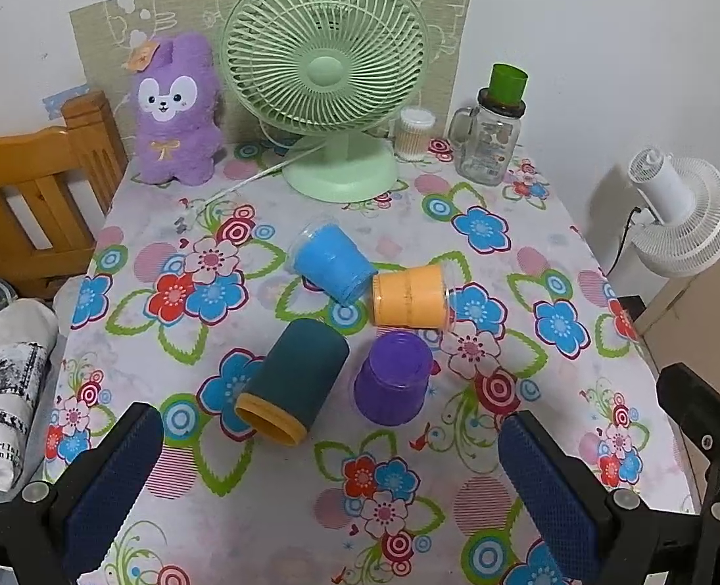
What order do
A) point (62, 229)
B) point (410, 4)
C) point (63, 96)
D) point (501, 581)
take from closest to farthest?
point (501, 581) → point (410, 4) → point (63, 96) → point (62, 229)

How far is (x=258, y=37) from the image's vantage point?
0.33 m

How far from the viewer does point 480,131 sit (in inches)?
21.63

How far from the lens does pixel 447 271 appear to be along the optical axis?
0.50 meters

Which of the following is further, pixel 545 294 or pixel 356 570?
pixel 545 294

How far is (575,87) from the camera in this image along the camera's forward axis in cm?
63.3

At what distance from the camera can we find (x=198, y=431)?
0.35m

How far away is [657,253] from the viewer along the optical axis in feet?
2.31

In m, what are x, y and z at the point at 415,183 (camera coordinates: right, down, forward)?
(0.088, -0.168, 0.604)

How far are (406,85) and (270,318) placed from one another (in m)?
0.30

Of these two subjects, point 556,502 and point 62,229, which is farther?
point 62,229

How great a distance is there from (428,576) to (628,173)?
32.11 inches

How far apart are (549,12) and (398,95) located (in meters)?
0.39

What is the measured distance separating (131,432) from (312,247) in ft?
1.13

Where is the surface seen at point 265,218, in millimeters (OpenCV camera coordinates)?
(-127, -101, 532)

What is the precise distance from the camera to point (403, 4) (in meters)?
0.32

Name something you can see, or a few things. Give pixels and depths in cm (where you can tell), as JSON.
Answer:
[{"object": "green fan", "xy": [324, 62], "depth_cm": 35.2}, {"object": "white fan", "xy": [682, 221]}, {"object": "tabletop", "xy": [258, 541], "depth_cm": 29.6}]

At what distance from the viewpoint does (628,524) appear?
59 mm
